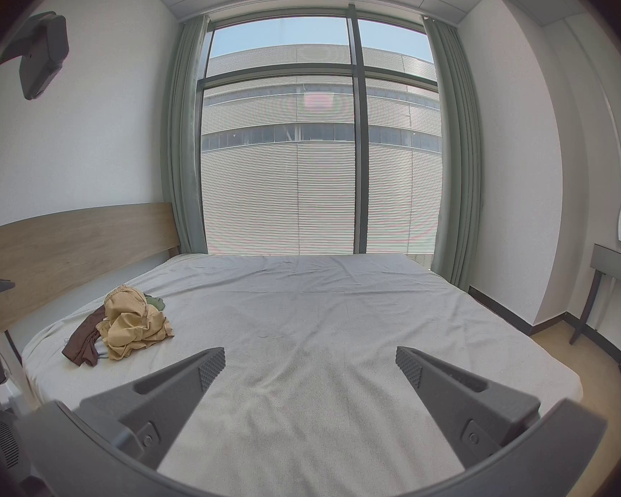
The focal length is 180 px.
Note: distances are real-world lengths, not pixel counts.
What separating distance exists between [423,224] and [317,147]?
113.3 centimetres

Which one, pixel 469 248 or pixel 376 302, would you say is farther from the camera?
pixel 469 248

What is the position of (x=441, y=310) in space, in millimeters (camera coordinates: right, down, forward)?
(514, 237, 604)

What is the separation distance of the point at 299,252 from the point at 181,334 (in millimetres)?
1194

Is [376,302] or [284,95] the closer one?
[376,302]

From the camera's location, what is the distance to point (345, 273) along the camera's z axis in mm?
1044

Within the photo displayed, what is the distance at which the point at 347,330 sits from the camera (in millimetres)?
545

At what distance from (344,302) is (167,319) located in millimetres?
666

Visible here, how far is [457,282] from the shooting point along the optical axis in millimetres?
1401

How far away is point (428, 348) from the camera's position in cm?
42.4

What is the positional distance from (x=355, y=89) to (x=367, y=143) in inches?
21.82

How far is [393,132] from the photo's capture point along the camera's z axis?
133.6 centimetres

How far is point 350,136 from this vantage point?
143.3cm

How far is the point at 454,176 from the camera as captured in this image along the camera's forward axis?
4.064 ft

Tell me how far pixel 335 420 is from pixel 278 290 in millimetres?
613

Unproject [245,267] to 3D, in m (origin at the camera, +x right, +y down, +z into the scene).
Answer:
(-0.429, 0.120, 1.169)

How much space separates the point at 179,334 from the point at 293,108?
1760 mm

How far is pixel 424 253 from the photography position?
150.8cm

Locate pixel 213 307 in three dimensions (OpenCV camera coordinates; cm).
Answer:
(-39.2, 23.6, 67.0)

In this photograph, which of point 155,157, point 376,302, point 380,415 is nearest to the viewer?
point 380,415

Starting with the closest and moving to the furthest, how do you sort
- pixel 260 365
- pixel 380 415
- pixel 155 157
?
pixel 380 415
pixel 260 365
pixel 155 157

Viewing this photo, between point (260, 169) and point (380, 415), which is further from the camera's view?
point (260, 169)

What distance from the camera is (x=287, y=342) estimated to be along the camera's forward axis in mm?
497
